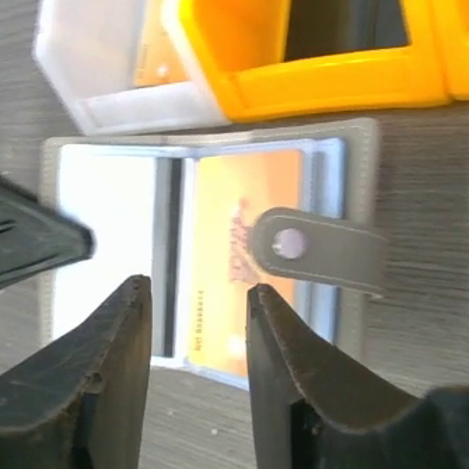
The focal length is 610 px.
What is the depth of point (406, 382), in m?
0.283
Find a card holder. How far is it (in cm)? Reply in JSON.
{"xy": [311, 247], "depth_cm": 18.5}
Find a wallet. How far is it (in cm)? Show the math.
Location: (224, 212)
Edges: (203, 134), (218, 380)
Size in the image = sqrt((218 - 203)^2 + (380 - 134)^2) = 246 px
True size: about 10.1 cm
Depth = focal length * true size / size in the image = 610 * 10.1 / 246 = 25.0 cm
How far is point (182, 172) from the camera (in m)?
0.257
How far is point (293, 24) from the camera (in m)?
0.346
